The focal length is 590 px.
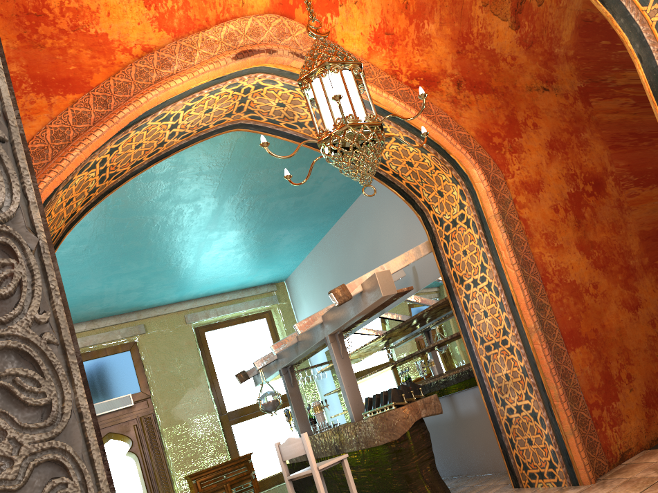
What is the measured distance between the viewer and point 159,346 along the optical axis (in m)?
11.9

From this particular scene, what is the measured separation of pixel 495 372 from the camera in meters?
5.85

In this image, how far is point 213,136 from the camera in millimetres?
6236

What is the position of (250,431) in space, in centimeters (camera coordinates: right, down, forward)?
(-145, 360, 1190)

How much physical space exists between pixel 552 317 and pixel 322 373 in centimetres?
618

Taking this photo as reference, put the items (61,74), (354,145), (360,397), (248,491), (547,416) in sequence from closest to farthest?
(354,145)
(61,74)
(547,416)
(360,397)
(248,491)

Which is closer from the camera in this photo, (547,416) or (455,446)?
(547,416)

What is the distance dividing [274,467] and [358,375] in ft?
9.61

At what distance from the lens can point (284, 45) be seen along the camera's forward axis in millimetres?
5341

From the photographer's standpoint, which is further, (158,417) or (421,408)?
(158,417)

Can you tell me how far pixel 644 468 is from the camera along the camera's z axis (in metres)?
4.62

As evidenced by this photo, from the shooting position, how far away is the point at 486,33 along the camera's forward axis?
20.5 feet

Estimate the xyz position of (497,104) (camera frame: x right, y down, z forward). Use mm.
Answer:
(1721, -1514, 6145)

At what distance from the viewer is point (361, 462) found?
686 centimetres

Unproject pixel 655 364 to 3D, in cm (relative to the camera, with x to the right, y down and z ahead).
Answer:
(345, 124, 565)

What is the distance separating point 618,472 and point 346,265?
6072 millimetres

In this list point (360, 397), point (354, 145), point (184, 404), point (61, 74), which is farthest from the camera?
point (184, 404)

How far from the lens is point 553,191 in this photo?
6003 millimetres

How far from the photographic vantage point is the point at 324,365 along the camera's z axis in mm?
11916

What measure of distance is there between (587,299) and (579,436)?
57.0 inches

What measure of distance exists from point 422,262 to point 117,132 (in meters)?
4.26

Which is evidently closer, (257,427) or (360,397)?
(360,397)

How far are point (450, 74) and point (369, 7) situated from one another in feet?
3.39
